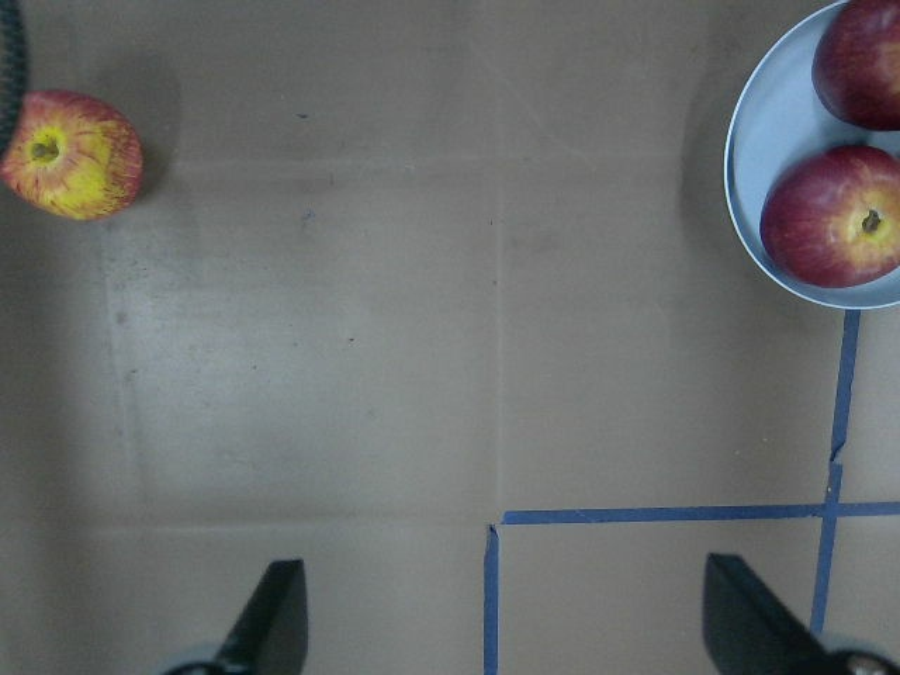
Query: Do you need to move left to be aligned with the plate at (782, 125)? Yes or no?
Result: No
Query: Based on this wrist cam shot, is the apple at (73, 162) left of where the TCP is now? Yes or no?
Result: Yes
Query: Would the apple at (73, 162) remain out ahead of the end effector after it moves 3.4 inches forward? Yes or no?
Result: Yes
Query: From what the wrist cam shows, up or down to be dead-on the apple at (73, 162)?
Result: Up
